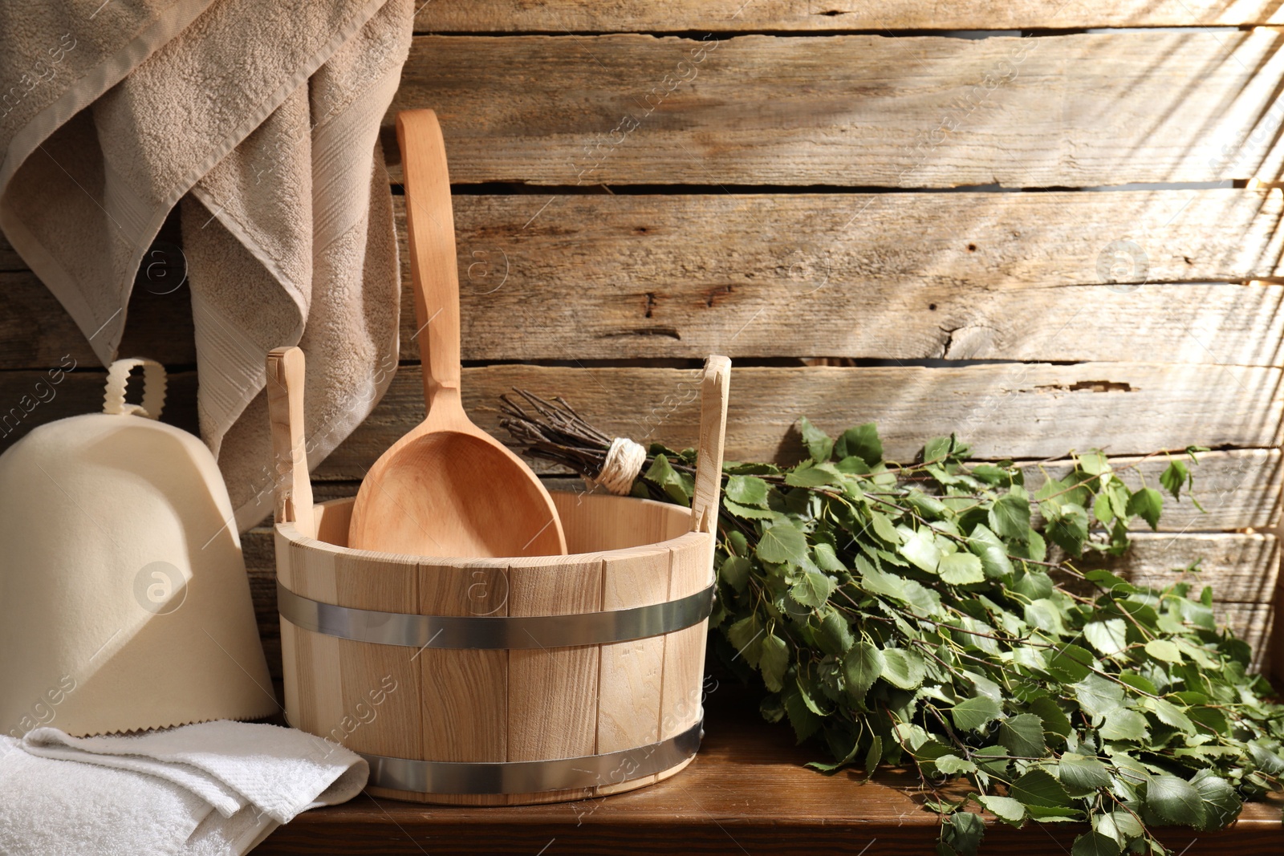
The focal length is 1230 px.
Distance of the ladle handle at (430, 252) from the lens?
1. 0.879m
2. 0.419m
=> 1
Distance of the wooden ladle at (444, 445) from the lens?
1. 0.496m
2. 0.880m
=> 2
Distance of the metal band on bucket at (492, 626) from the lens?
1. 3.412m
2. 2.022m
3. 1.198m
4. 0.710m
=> 4
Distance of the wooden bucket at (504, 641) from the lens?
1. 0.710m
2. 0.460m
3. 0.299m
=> 1
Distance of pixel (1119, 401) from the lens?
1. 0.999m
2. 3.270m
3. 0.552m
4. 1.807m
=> 1
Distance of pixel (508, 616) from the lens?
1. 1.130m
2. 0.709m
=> 2
